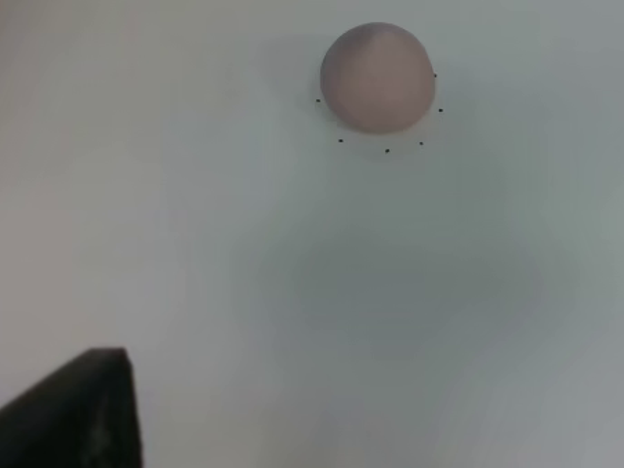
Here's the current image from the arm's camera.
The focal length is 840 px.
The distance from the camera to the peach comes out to 47.1 cm.
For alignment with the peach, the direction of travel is left.
